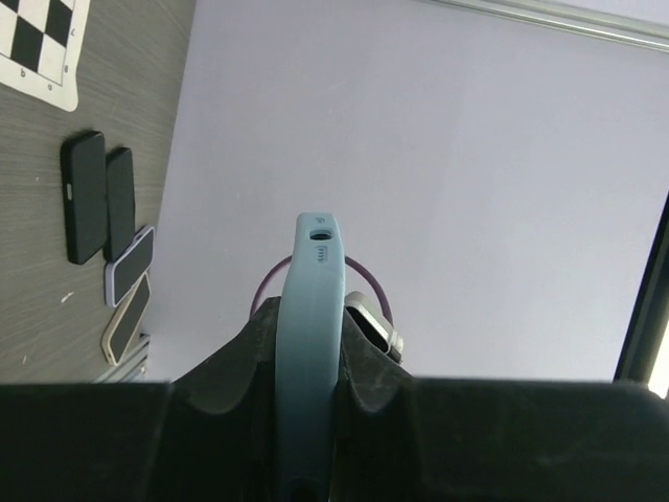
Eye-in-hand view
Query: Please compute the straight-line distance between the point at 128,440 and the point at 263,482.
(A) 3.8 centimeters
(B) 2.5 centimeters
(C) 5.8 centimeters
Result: C
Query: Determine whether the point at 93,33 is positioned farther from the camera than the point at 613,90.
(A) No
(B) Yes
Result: A
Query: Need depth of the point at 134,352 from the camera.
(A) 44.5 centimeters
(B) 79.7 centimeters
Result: B
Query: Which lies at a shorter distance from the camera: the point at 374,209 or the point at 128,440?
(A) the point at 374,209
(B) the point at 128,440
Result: B
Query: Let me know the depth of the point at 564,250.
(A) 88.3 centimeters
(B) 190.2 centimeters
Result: A
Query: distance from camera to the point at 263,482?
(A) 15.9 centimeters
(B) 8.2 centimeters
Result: B
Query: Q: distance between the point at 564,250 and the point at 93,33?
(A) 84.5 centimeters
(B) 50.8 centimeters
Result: A
